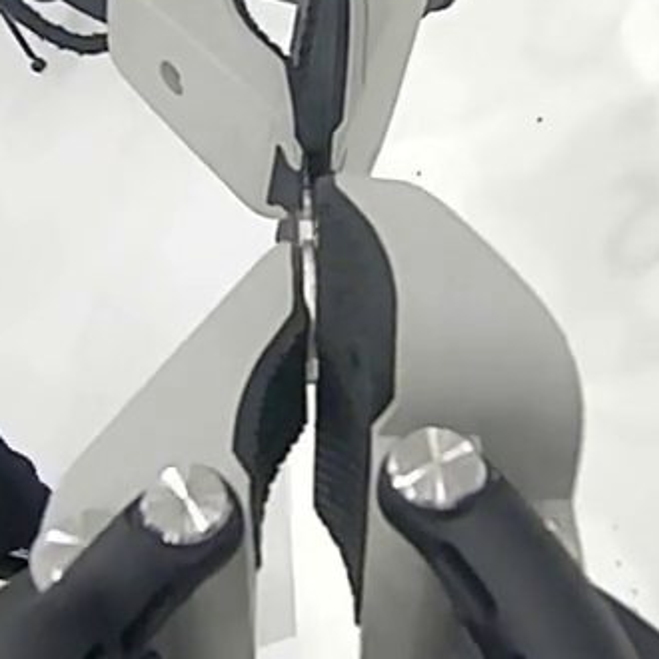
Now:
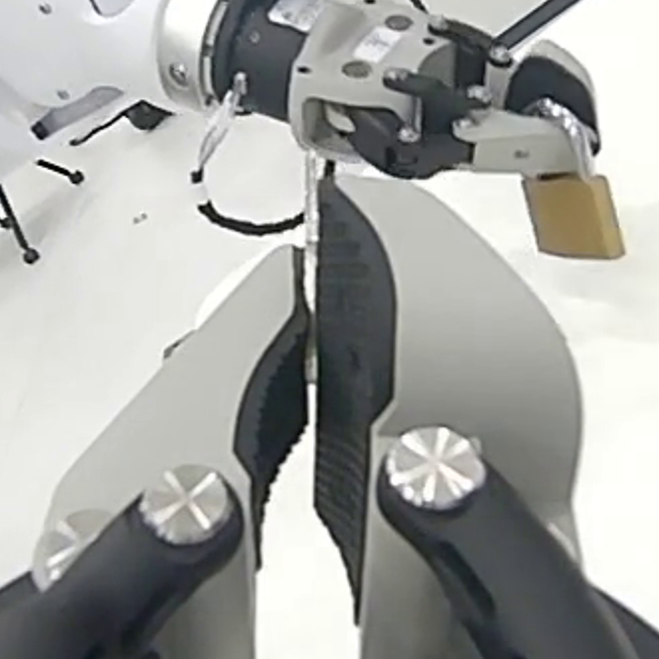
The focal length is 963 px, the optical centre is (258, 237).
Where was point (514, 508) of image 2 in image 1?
on the gripper
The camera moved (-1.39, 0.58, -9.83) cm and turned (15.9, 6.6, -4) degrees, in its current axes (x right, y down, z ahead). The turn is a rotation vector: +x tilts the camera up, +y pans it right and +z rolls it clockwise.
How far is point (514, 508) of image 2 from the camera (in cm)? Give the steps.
Same point in image 1: it moves with the camera, so can't triangulate
Depth: about 8.3 cm
